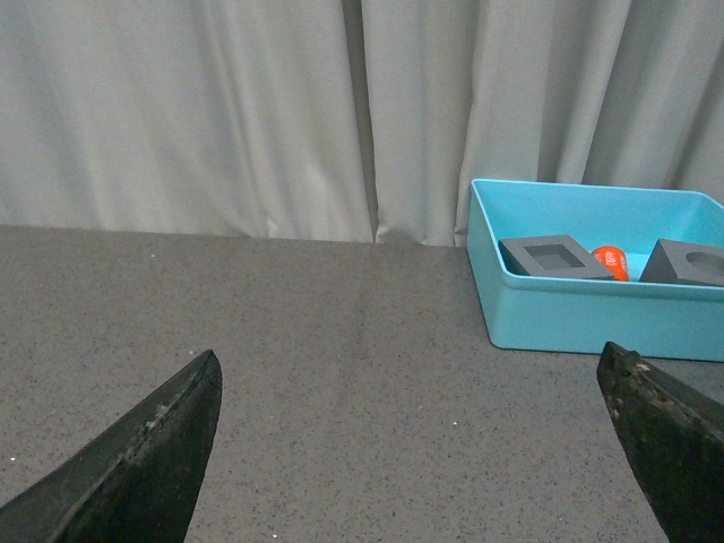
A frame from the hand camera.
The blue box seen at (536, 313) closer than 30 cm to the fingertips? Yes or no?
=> No
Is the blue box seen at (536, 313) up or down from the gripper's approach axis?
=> Down
